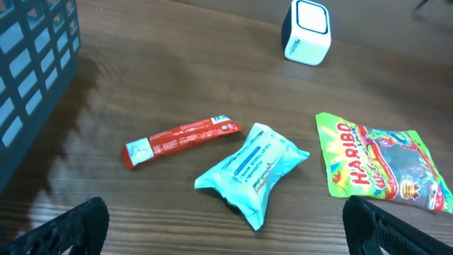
Q1. In the left-right direction, how far is the teal packet from the fingers? No need to be exact. Say it as you would aloud.
A1. two centimetres to the right

Q2. how far forward must the claw go to be level with the teal packet
No need to be exact. Say it as you would aloud.
A2. thirteen centimetres

